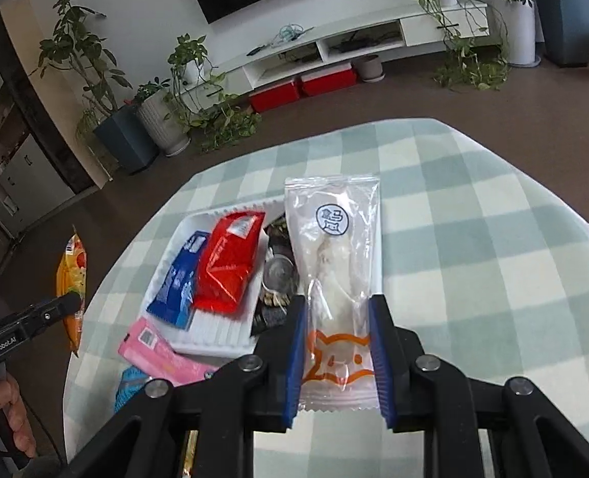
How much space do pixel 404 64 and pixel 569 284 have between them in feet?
6.703

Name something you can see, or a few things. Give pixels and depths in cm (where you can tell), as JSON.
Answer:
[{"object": "clear plastic snack pouch", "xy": [335, 270]}, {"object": "red packet", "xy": [228, 264], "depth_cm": 30.6}]

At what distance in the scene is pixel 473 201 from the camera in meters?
0.272

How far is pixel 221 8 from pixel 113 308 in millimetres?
2062

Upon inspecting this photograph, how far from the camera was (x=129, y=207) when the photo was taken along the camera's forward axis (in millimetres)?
1964

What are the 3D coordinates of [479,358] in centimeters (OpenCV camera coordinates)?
(12.9, 8.8, 18.2)

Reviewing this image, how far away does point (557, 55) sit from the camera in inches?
44.45

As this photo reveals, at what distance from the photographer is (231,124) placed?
1.911 meters

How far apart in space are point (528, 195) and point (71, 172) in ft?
11.455

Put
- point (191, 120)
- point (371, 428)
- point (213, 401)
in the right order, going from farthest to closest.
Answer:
point (191, 120) > point (371, 428) > point (213, 401)

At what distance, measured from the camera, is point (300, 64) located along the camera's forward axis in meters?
1.795

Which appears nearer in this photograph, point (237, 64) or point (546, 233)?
point (546, 233)

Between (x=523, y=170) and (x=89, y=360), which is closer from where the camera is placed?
(x=89, y=360)

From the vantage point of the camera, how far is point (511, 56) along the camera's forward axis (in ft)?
4.235

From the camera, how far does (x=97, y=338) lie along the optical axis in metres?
0.364

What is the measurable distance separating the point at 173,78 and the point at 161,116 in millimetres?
285

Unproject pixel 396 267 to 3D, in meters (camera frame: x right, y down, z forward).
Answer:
(0.090, 0.026, 0.266)

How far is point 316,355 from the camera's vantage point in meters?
0.110
